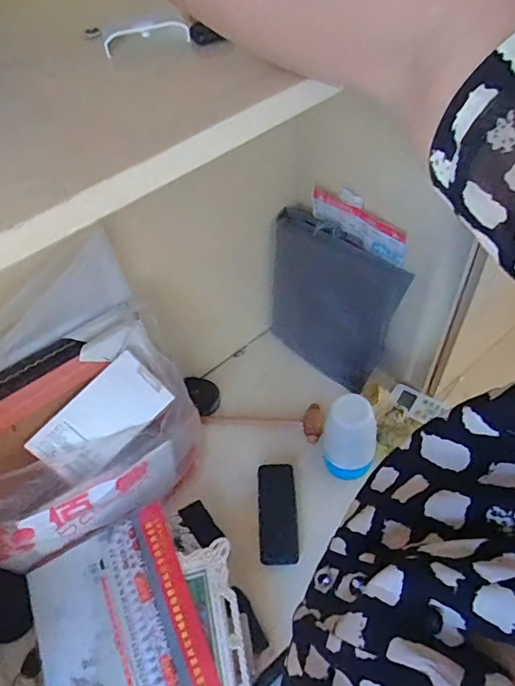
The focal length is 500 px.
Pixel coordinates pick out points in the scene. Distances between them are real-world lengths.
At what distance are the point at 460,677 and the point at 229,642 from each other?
456 mm

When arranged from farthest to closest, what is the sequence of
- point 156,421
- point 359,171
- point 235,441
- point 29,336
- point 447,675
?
point 235,441, point 359,171, point 156,421, point 29,336, point 447,675

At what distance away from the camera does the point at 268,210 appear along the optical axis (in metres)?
0.838

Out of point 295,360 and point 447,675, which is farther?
point 295,360

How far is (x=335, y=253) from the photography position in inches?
29.62

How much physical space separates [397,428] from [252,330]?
1.107 ft

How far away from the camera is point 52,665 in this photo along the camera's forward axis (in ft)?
2.008

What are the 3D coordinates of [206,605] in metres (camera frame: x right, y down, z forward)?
(-0.062, 0.320, 0.593)

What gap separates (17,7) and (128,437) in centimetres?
47.1

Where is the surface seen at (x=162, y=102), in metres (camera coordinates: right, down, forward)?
(-0.069, -0.175, 0.368)

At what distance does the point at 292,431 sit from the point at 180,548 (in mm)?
263

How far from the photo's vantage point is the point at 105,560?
65.5 cm

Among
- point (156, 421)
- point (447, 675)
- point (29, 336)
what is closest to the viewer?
point (447, 675)

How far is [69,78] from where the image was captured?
362mm

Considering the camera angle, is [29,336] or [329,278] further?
[329,278]

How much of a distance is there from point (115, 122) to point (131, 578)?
539 mm

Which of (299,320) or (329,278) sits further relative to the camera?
(299,320)

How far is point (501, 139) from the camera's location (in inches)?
8.13

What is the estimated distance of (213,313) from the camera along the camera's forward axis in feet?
3.034

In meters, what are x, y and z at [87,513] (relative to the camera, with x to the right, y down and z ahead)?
(-0.227, 0.227, 0.650)

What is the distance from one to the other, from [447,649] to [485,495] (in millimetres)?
70

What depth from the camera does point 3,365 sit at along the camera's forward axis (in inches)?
23.84

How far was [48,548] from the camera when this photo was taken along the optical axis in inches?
25.64
